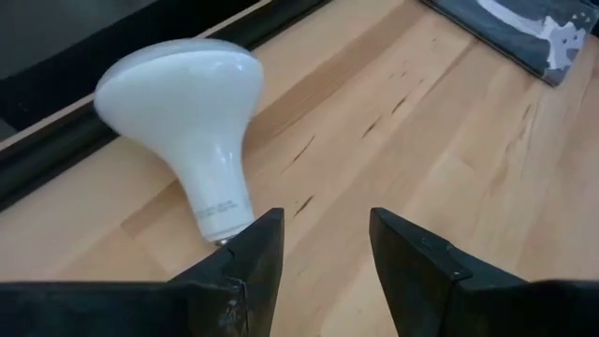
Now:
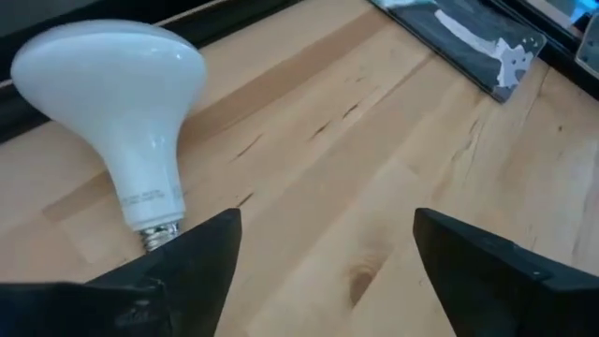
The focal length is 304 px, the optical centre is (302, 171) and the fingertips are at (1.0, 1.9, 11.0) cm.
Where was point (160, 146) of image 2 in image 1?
[228, 159]
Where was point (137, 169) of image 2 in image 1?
[208, 181]
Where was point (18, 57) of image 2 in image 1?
[100, 87]
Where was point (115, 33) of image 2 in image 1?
[183, 53]
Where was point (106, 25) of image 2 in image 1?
[175, 46]
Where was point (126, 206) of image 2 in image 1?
[201, 218]
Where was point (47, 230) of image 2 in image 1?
[127, 245]
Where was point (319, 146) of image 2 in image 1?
[372, 144]
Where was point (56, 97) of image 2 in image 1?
[135, 120]
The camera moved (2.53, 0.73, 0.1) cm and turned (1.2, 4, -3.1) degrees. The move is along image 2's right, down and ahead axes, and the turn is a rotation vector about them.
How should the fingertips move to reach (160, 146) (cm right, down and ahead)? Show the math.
Match in image 1: (228, 159)
Lens distortion: small
Without the rotation = (228, 159) rotated by (-1.2, -4, 3.1) degrees = (206, 161)
Disparity in x = 206 - 160 = 46 px
Pixels from centre = 206 - 302 = -96 px
Depth = (focal length * move right - pixels from centre * move ahead) / disparity = (304 * 2.53 - (-96) * 0.1) / 46 = (769.12 - (-9.6)) / 46 = 778.72 / 46 = 16.9 cm
Right of the camera = (x - centre x) * depth / focal length = (160 - 302) * 16.9 / 304 = -7.9 cm
Down from the camera = (y - centre y) * depth / focal length = (146 - 171) * 16.9 / 304 = -1.4 cm
From the fingertips = (right, down, depth) - fingertips = (-7.9, -1.4, 16.9) - (1.0, 1.9, 11.0) = (-8.9, -3.3, 5.9) cm
If I closed now, would that point be between the fingertips? no
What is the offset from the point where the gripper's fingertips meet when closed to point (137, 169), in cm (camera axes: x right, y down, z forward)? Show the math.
Match in image 1: (208, 181)
Lens distortion: small
Without the rotation = (208, 181) rotated by (-1.2, -4, 3.1) degrees = (184, 182)
Disparity in x = 184 - 137 = 47 px
Pixels from centre = 184 - 302 = -118 px
Depth = (focal length * move right - pixels from centre * move ahead) / disparity = (304 * 2.53 - (-118) * 0.1) / 47 = (769.12 - (-11.8)) / 47 = 780.92 / 47 = 16.6 cm
Right of the camera = (x - centre x) * depth / focal length = (137 - 302) * 16.6 / 304 = -9.0 cm
Down from the camera = (y - centre y) * depth / focal length = (169 - 171) * 16.6 / 304 = -0.1 cm
From the fingertips = (right, down, depth) - fingertips = (-9.0, -0.1, 16.6) - (1.0, 1.9, 11.0) = (-10.0, -2.0, 5.6) cm
If I closed now, would that point be between the fingertips? no
